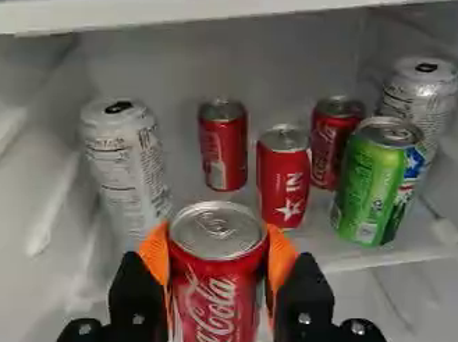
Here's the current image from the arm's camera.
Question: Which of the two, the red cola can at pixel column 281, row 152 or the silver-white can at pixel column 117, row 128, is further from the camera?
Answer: the red cola can

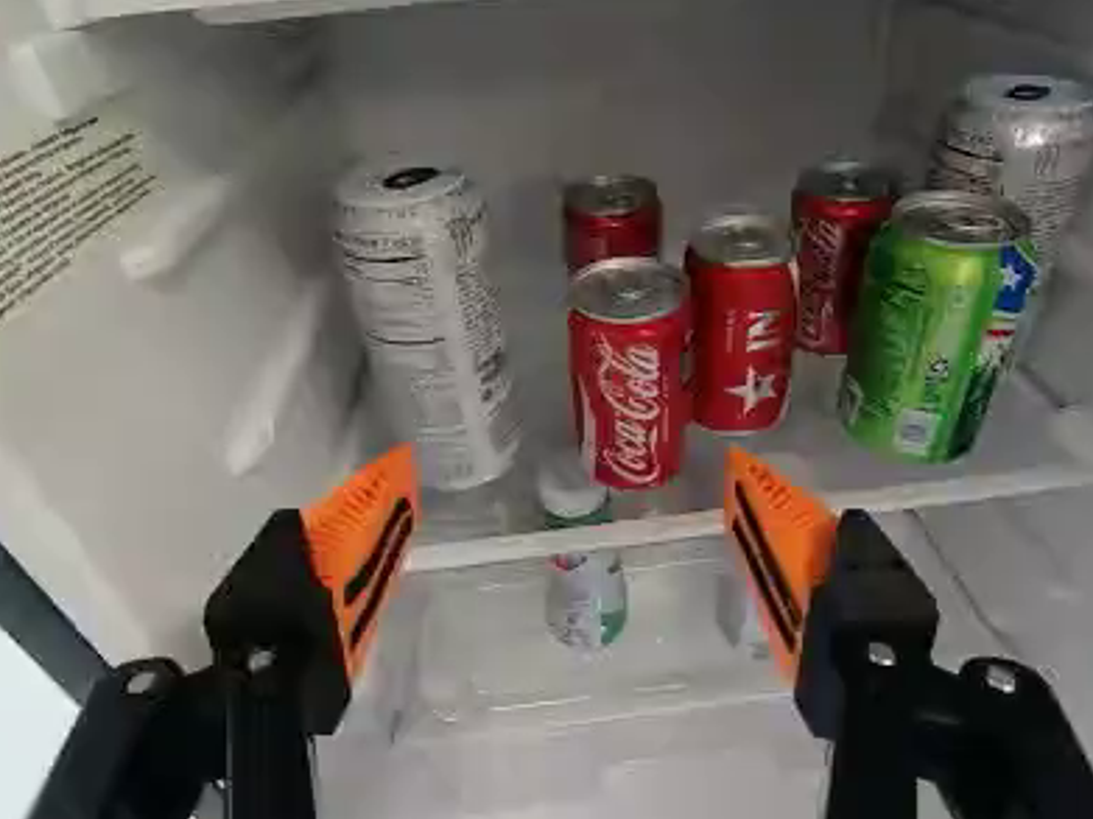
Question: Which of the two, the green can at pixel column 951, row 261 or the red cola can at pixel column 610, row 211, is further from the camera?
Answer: the red cola can

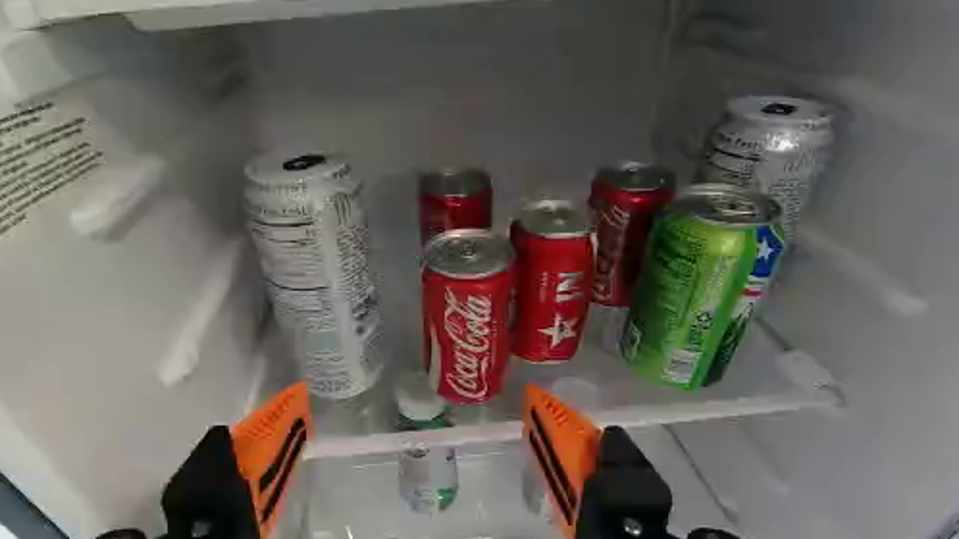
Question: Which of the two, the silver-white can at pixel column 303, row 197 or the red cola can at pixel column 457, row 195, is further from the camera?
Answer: the red cola can

